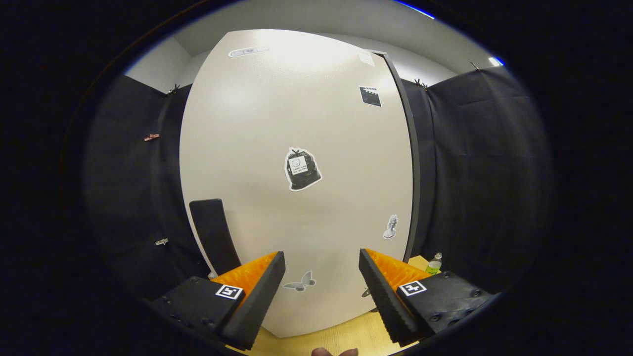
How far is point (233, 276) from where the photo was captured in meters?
0.09

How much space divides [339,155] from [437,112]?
1123 mm

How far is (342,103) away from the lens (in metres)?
0.25

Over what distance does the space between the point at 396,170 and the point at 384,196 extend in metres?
0.06

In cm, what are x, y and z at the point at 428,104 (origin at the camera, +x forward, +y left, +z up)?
(86.9, -81.5, 69.3)

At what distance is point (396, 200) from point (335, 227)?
12.9cm

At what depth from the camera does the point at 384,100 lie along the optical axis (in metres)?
0.26

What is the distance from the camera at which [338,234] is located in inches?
10.79

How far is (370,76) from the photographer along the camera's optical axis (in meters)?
0.26

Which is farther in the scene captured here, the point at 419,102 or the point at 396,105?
the point at 419,102

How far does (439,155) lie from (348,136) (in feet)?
3.28

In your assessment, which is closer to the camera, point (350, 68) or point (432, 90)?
point (350, 68)

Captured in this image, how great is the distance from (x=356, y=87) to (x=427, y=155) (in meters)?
0.91

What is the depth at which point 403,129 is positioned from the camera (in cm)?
27.2

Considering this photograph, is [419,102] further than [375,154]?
Yes

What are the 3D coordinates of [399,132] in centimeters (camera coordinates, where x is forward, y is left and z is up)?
(27.2, -15.4, 11.4)

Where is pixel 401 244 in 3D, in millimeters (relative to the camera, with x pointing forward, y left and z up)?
(293, -174, -146)

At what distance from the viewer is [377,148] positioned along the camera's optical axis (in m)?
0.27

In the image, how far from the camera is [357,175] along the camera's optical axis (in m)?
0.27

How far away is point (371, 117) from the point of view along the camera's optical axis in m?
0.26

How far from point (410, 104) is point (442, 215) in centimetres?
89.9
